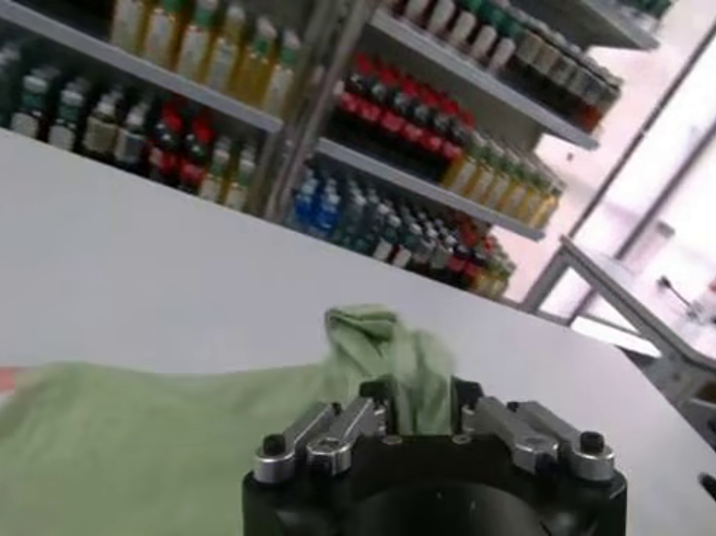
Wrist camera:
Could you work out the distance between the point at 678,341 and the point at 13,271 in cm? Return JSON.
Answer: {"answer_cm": 123.2}
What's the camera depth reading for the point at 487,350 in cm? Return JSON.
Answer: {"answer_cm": 58.4}
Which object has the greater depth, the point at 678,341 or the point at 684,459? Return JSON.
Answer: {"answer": "point at 678,341"}
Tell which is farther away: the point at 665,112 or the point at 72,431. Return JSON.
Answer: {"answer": "point at 665,112"}
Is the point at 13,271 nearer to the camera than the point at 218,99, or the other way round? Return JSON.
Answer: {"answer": "point at 13,271"}
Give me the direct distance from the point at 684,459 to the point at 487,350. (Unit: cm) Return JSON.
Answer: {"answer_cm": 30.6}
